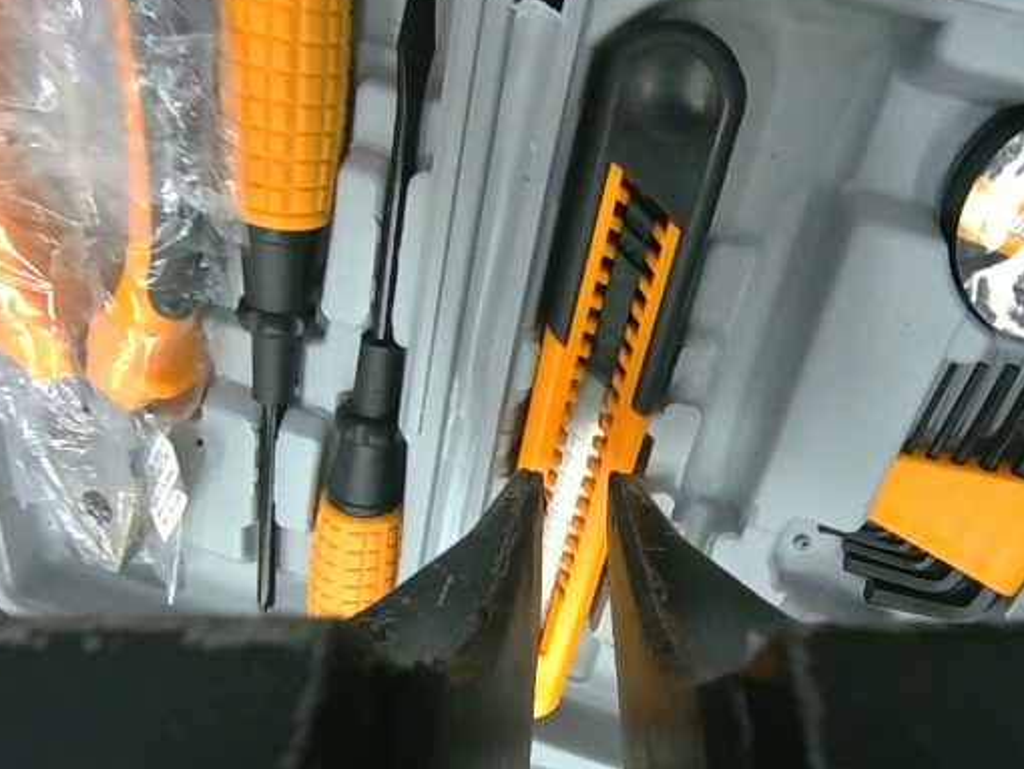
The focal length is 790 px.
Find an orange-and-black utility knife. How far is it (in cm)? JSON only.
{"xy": [665, 97], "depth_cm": 12.7}
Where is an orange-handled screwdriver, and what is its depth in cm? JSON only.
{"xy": [362, 517], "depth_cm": 17.7}
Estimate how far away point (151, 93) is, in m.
0.138
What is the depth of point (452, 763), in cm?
5.4
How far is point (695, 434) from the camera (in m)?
0.166
